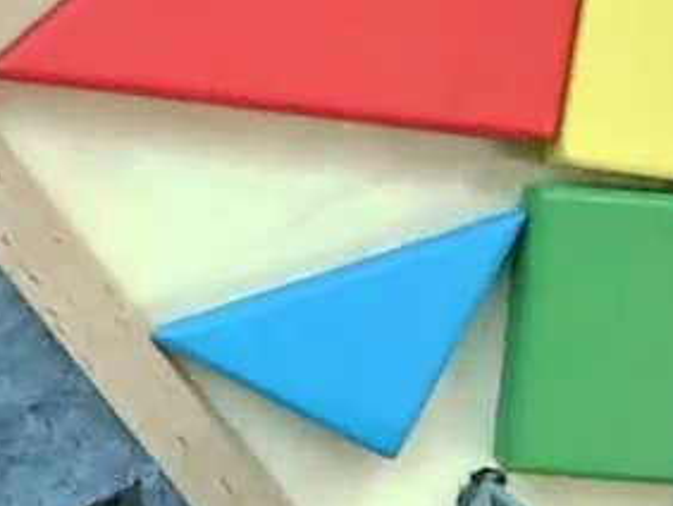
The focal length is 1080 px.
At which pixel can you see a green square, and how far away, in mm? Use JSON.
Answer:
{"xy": [664, 340], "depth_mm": 132}

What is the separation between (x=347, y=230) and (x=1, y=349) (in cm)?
4.8

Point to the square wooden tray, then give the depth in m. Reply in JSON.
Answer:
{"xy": [72, 340], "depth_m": 0.137}

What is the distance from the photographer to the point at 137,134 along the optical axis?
13.5 centimetres

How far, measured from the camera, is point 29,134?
5.29 inches

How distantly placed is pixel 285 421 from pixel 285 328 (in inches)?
0.57

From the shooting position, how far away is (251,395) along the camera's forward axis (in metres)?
0.139

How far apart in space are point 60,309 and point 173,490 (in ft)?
0.094

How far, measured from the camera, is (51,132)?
0.441ft

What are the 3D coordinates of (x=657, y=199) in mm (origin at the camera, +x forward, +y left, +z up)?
(132, -37, 6)

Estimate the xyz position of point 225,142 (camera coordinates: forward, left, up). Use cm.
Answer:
(13.6, 1.4, 1.4)

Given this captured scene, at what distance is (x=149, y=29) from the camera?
12.8 cm

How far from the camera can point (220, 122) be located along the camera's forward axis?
136 mm

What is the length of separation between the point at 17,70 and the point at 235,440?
0.054 metres

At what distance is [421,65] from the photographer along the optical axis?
0.129 metres

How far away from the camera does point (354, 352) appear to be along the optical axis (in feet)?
0.435

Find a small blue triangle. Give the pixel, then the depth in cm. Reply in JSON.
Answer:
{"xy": [366, 340], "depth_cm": 13.3}
